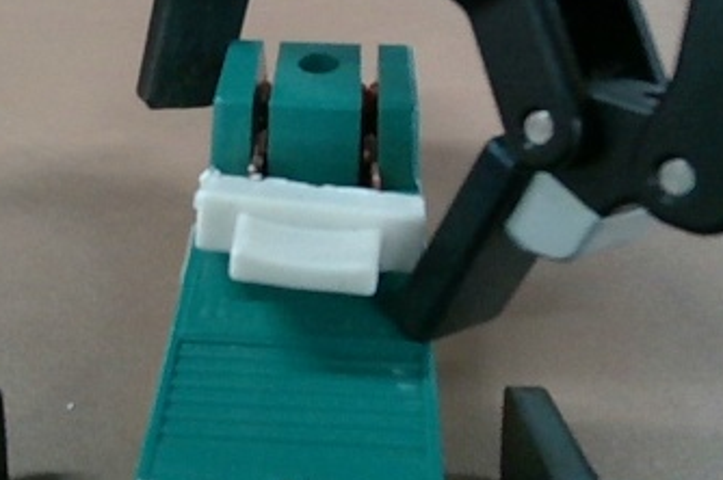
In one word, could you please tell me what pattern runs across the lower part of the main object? Lines
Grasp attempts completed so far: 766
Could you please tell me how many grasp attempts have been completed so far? So far, 766 grasp attempts have been completed.
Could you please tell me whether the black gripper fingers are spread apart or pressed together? The black gripper fingers are spread apart.
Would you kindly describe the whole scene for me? A green device with a white piece across it sits on a plain brownish surface. Black jointed gripper parts with silver-coloured pins reach in from above, and one of them comes down close to the device's right side.
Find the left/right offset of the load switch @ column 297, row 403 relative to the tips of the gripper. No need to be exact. Right by 0.01 meters
